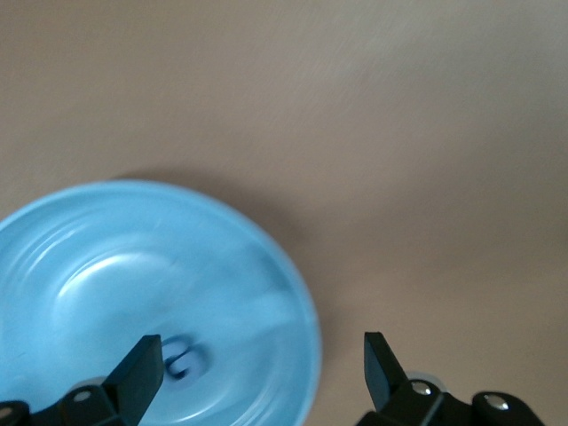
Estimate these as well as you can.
> If I wanted my jaws lined up with the blue plate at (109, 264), how far would I slide sideways in cm? Positive means right.
-9
> Give the up/down error between the gripper's forward axis and the blue plate, measured in the wrist camera view. Report lengths in cm. Use signs: + is up.
3
> What's the approach-axis offset to the blue plate from the fingertips in cm?
3
